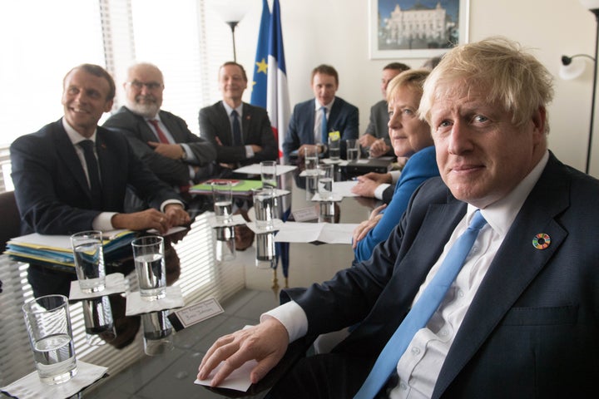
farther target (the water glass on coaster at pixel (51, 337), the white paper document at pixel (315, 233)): white paper document
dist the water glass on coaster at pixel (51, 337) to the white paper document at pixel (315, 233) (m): 0.82
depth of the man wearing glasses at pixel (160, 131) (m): 3.03
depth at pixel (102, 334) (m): 1.35
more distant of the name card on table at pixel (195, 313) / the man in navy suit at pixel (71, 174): man in navy suit
